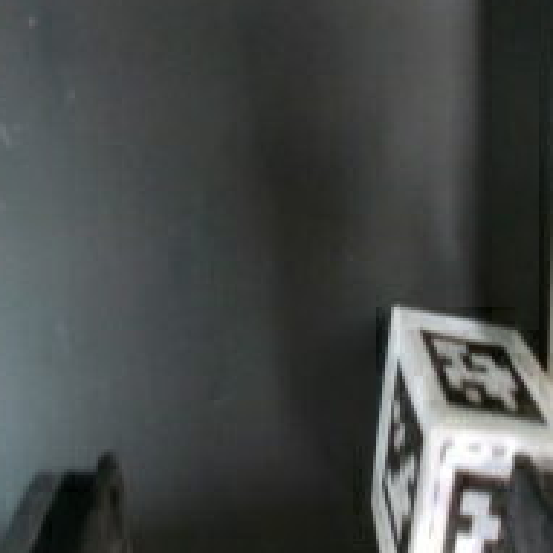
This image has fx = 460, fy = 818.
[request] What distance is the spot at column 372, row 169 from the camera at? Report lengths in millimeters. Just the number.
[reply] 101
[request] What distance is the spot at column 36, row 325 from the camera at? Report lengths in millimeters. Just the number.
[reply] 108
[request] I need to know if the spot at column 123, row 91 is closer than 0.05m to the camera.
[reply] no
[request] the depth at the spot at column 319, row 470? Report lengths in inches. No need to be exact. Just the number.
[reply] 5
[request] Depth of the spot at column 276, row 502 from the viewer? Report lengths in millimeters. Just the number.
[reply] 117
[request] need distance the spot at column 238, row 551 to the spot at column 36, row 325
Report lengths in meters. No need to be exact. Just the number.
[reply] 0.06
